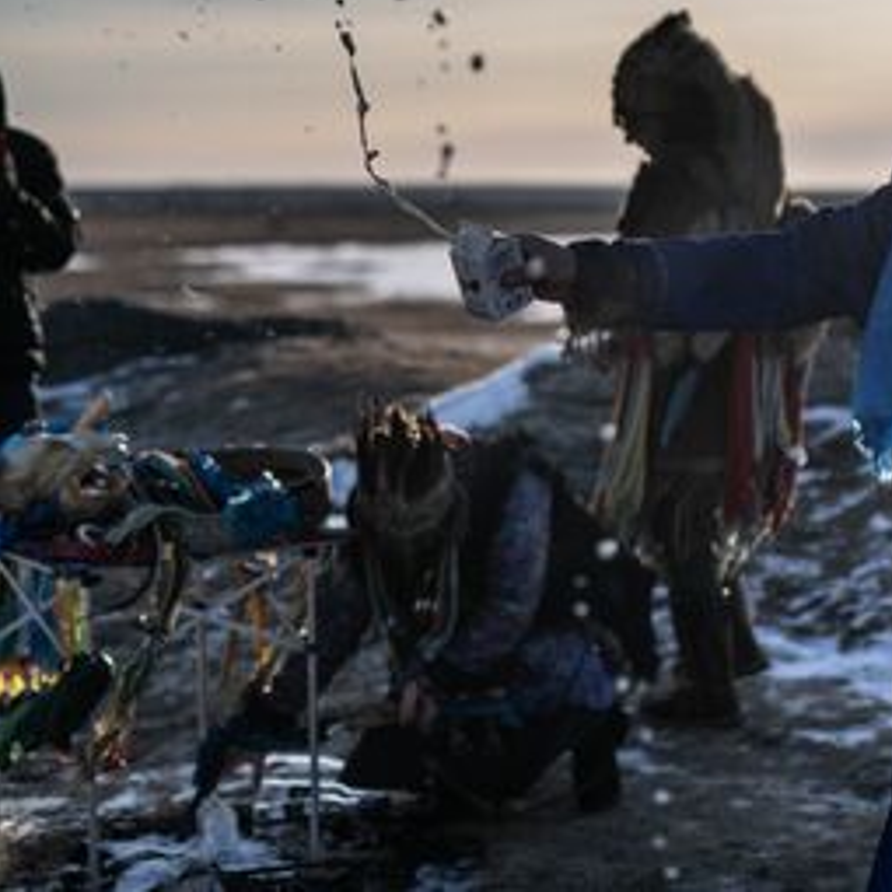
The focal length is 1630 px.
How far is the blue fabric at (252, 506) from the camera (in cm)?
431.2
